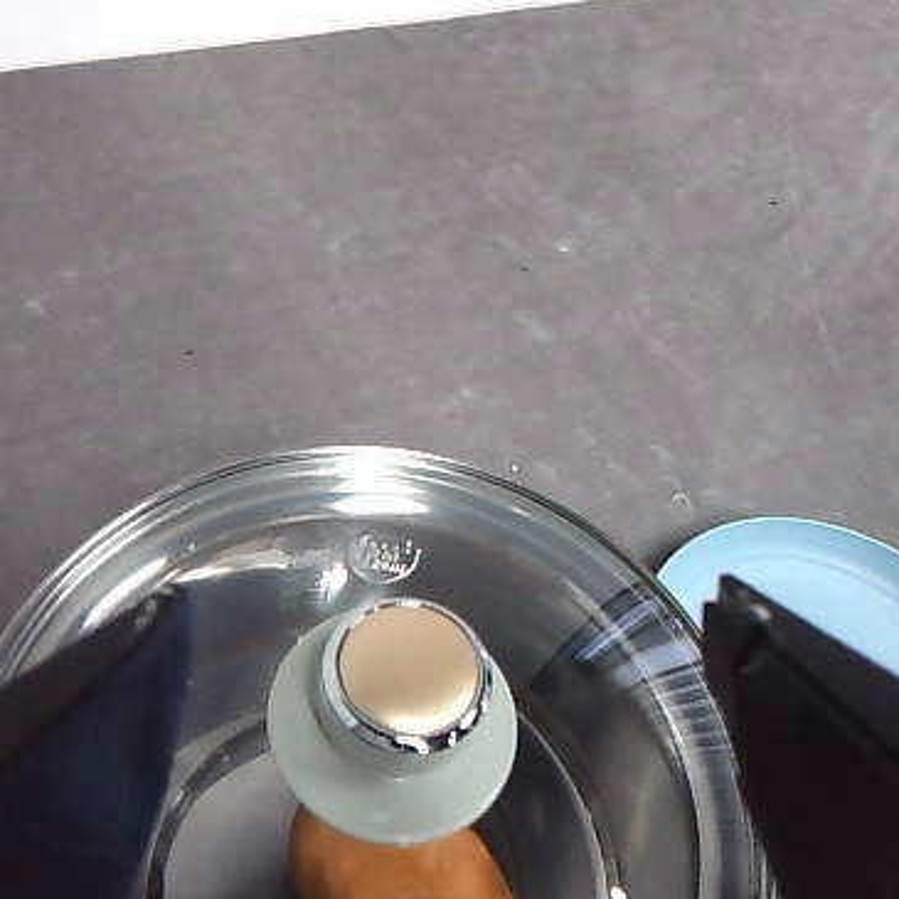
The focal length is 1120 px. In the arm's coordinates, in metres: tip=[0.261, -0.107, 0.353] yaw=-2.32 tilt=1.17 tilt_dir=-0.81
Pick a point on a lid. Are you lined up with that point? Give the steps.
Lid: at (616, 833)
Going straight down, the gripper lands: below the picture
Error right in the picture ≈ 0.096 m
Error up in the picture ≈ 0.096 m
Picture right, in the arm's axes = (cos(yaw), sin(yaw)) = (cos(-2.32), sin(-2.32)) = (-0.681, -0.732)
Picture up, in the arm's axes = (-sin(yaw), cos(yaw)) = (0.732, -0.681)
Move = error right × picture right + error up × picture up = 0.096 × (-0.681, -0.732) + 0.096 × (0.732, -0.681) = (0.005, -0.136) m
Goal = tip + move = (0.261, -0.107) + (0.005, -0.136) = (0.266, -0.243) m
Distance to move = √(0.005² + (-0.136)²) = 0.136 m
Lined up (within 0.02 m)? 0.136 ≥ 0.02, so no
